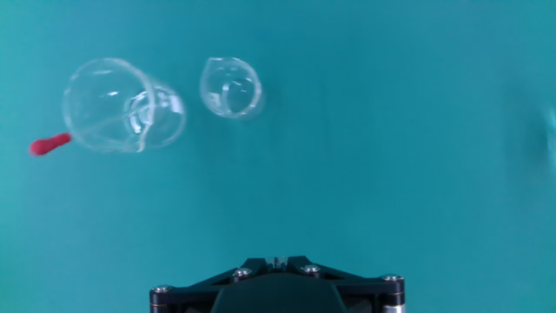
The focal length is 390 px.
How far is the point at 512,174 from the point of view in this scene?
0.44 metres

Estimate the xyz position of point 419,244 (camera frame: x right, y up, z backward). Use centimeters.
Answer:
(15.9, -9.5, -45.4)

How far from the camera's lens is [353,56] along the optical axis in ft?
1.48

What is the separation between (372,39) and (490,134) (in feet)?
0.56

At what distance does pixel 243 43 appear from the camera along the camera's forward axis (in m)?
0.46

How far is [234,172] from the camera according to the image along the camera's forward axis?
47.0 centimetres

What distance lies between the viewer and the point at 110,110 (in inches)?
18.83

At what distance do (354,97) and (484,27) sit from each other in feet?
0.53

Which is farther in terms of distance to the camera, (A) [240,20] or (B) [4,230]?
(B) [4,230]

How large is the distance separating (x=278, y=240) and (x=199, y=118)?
17.4cm

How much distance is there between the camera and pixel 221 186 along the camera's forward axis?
472 millimetres

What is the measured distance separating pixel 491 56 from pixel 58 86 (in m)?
0.51

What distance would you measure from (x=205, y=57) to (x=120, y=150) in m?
0.15

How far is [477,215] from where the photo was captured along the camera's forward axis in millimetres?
447

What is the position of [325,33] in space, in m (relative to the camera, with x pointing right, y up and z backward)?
(0.051, 0.148, -0.453)

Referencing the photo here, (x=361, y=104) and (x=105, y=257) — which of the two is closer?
(x=361, y=104)

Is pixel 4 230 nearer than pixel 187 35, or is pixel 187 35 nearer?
pixel 187 35

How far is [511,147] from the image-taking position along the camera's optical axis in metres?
0.44

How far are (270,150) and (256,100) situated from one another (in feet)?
0.20

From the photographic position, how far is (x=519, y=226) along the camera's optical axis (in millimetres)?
443

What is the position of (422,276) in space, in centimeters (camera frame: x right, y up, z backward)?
(16.3, -13.1, -45.5)
